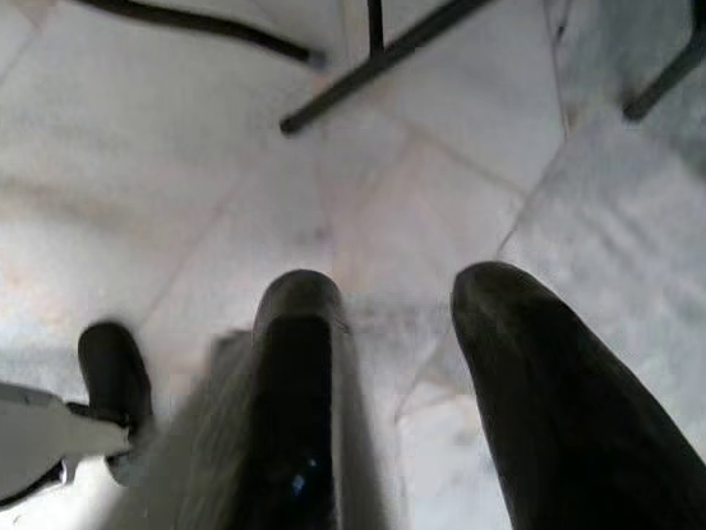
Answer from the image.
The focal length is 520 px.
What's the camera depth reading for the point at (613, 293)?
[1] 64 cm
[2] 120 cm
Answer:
[1]
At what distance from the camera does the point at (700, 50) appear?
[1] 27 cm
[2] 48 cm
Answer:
[2]
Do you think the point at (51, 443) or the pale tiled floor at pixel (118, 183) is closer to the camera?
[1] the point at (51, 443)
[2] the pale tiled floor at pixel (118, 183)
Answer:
[1]
